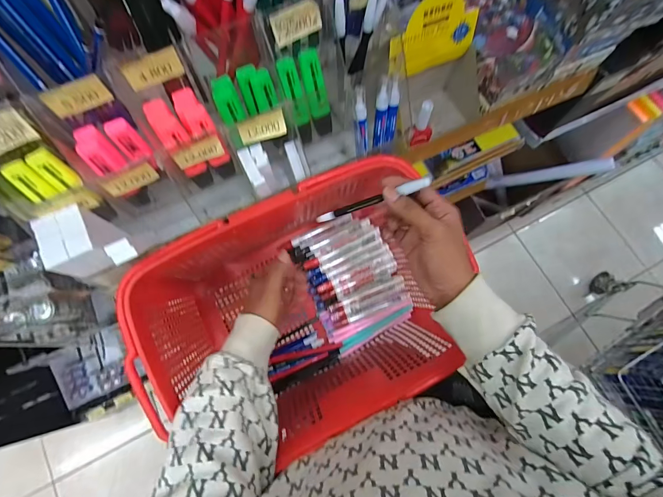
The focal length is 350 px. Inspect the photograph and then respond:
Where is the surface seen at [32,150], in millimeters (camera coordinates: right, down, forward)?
(-293, -96, 341)

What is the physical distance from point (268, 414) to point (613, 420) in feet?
1.08

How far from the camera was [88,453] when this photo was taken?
1.27 m

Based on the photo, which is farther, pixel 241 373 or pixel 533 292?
pixel 533 292

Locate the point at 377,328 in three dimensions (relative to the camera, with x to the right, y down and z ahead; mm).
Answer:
(80, 139, 608)

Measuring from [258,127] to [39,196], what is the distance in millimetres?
241

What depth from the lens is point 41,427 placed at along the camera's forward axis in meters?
0.98

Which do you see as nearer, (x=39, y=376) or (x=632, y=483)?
(x=632, y=483)

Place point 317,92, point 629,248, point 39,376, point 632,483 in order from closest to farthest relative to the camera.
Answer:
point 632,483 → point 317,92 → point 39,376 → point 629,248

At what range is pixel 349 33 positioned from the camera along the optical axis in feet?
1.38

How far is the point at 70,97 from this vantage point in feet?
1.05

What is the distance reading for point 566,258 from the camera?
1569mm

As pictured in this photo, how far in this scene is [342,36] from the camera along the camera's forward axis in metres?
0.38

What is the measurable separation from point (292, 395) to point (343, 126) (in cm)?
43.4

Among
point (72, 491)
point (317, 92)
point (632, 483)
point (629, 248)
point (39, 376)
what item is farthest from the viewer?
point (629, 248)

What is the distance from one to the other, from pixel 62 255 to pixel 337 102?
14.24 inches

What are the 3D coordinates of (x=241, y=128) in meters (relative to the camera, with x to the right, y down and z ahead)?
(-0.099, -0.132, 0.384)

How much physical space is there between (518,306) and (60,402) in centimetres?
169.8

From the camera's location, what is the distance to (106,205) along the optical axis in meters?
0.42

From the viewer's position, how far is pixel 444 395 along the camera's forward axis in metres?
0.47

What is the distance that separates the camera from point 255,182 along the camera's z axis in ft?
1.30

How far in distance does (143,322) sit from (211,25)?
32.9 cm

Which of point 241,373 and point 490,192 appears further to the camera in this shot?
point 490,192
